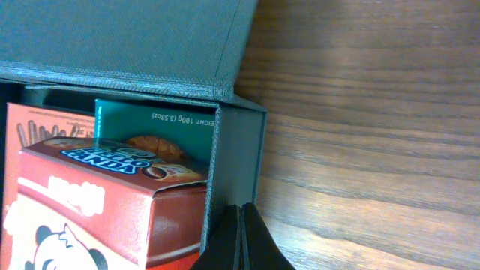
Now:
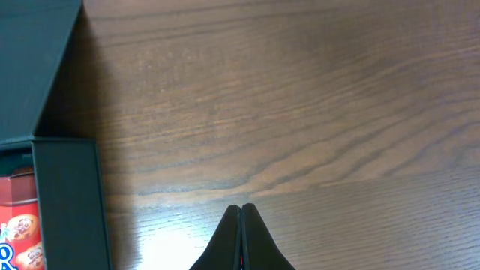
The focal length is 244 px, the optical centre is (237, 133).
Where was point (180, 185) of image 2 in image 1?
[408, 245]
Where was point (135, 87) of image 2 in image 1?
[371, 24]
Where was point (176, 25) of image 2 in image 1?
out of view
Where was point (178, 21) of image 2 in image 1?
out of view
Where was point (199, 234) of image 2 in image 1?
out of view
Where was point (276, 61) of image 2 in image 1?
out of view
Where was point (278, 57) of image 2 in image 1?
out of view
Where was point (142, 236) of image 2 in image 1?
out of view
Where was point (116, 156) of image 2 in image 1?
[292, 150]
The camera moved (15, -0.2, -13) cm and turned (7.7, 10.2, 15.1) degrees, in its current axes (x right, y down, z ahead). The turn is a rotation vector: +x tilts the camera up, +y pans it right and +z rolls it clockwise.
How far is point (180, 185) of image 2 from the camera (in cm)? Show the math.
Same point in image 1: (408, 245)
Lens distortion: small
Corrected for the turn = (408, 245) rotated by (-7.7, -10.2, -15.1) degrees = (383, 230)
Parallax in x = 383 - 180 = 203 px
Pixels from centre = 383 - 237 = 146 px
Depth = (focal length * move right - pixels from centre * move ahead) / parallax = (244 * 15 - 146 * (-13)) / 203 = (3660 - (-1898)) / 203 = 5558 / 203 = 27.4 cm
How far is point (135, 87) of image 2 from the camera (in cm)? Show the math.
Same point in image 1: (371, 24)
Lens distortion: small
Corrected for the turn = (371, 24) rotated by (-7.7, -10.2, -15.1) degrees = (290, 45)
Parallax in x = 290 - 135 = 155 px
Pixels from centre = 290 - 237 = 53 px
Depth = (focal length * move right - pixels from centre * move ahead) / parallax = (244 * 15 - 53 * (-13)) / 155 = (3660 - (-689)) / 155 = 4349 / 155 = 28.1 cm
